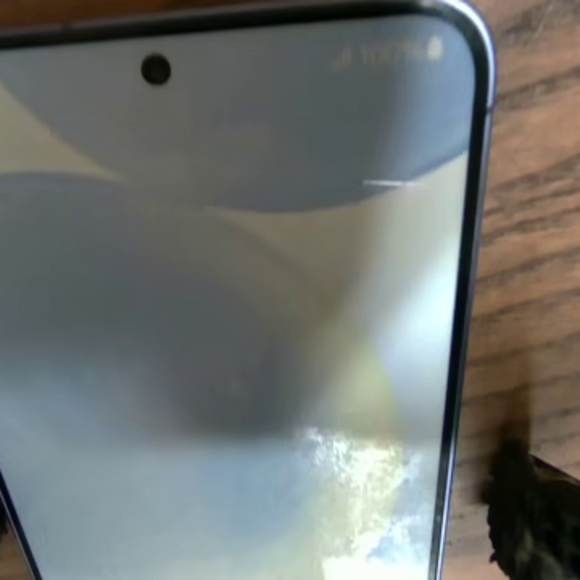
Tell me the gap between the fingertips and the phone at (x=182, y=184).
I estimate 56 millimetres.
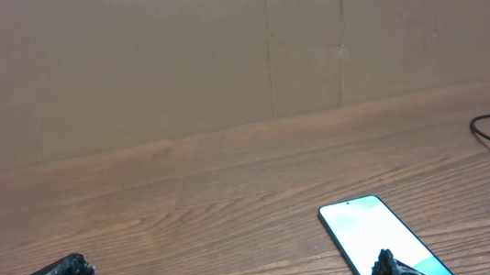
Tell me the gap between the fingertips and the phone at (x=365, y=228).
I estimate 266 millimetres.
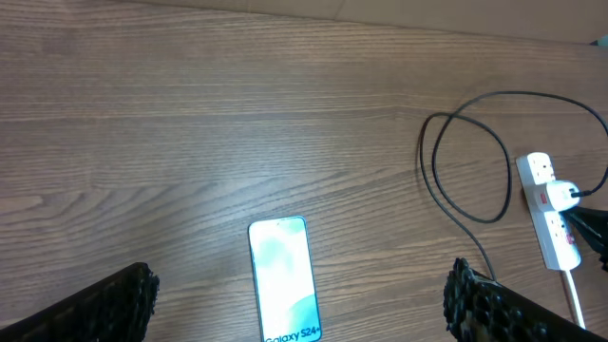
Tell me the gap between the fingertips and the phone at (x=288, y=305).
I estimate 323 millimetres.
